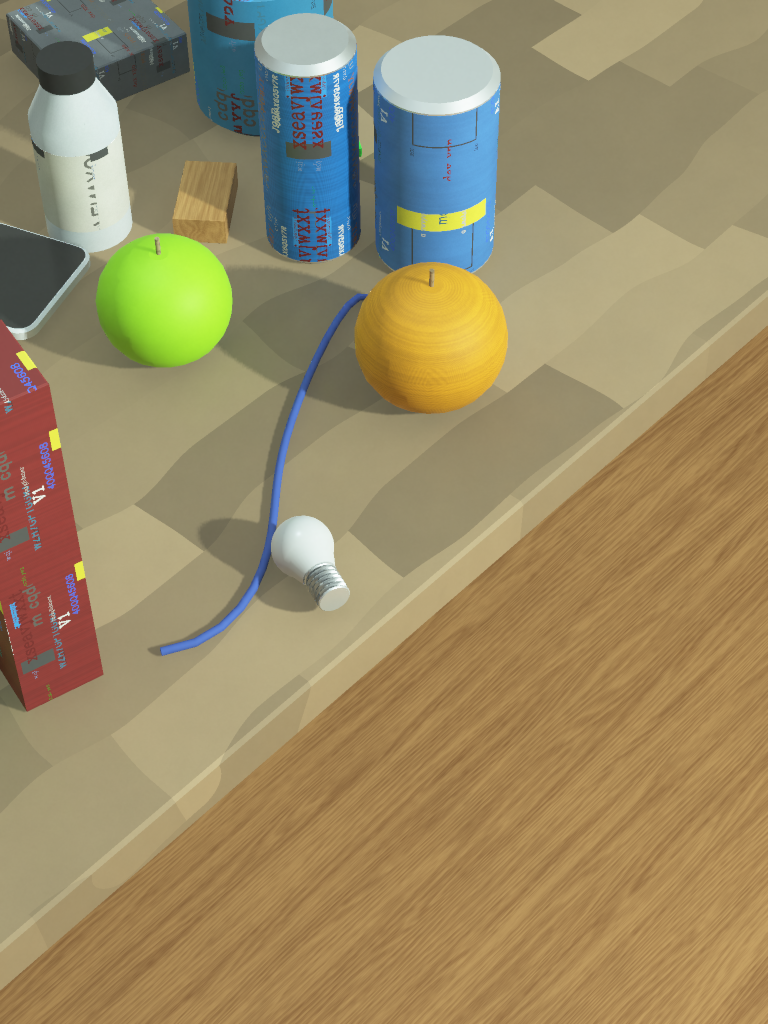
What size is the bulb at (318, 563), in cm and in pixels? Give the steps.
Real span: about 4.8 cm
Opposite edges: (280, 525), (349, 594)
Apparent span = sqrt((349 - 280)^2 + (594 - 525)^2) = 98 px
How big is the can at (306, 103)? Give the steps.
Real span: about 13.9 cm
Opposite edges: (304, 13), (311, 263)
Apparent span = sqrt((311 - 304)^2 + (263 - 13)^2) = 250 px
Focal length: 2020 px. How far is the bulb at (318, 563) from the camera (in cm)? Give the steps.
Distance from the camera = focal length * real span / apparent span = 2020 * 4.8 / 98 = 98.9 cm
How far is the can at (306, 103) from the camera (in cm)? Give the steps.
Distance from the camera = focal length * real span / apparent span = 2020 * 13.9 / 250 = 112.3 cm
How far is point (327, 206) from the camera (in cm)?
109.0
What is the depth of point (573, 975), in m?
1.601
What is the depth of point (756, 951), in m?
1.614
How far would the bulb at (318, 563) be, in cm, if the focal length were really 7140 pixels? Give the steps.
Distance from the camera = focal length * real span / apparent span = 7140 * 4.8 / 98 = 349.7 cm
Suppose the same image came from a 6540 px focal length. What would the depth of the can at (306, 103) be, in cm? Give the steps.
Distance from the camera = focal length * real span / apparent span = 6540 * 13.9 / 250 = 363.6 cm
